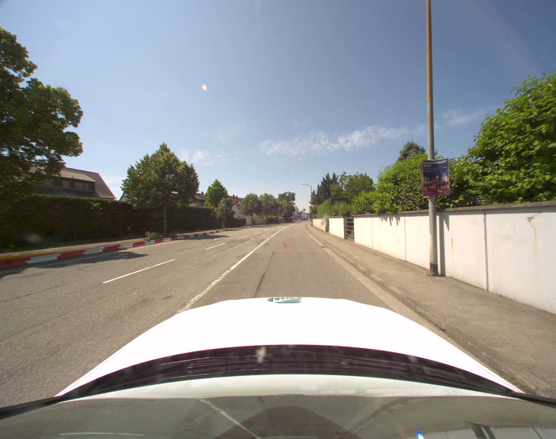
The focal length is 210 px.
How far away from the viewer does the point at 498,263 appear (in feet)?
11.9

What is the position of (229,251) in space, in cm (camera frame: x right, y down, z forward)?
(-254, 160, 1009)

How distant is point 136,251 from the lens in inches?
429

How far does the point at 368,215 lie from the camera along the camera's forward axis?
9.71 m

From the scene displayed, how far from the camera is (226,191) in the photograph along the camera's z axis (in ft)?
140

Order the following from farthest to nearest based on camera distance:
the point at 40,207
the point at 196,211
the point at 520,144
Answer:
the point at 196,211 > the point at 40,207 > the point at 520,144

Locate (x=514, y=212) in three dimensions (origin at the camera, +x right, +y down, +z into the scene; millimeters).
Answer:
(3746, -93, 3350)

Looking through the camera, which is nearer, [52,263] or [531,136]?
[531,136]

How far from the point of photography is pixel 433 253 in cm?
501

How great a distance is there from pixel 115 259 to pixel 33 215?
38.4 feet

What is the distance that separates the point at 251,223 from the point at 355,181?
27.9 m

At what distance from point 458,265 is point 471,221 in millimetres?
1006

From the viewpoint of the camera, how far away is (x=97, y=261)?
825cm

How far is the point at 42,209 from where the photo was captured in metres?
14.5

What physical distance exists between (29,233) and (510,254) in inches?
919

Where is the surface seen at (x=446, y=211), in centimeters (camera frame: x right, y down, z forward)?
(382, -16, 482)

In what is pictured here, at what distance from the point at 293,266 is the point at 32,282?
705cm

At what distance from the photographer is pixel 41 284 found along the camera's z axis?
5144 millimetres

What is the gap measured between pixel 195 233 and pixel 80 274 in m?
19.9

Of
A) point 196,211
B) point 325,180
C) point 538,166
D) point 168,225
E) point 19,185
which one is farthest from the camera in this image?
point 325,180

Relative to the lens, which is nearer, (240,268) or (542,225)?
(542,225)

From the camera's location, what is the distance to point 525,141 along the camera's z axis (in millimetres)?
3104

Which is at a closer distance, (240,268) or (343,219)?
(240,268)
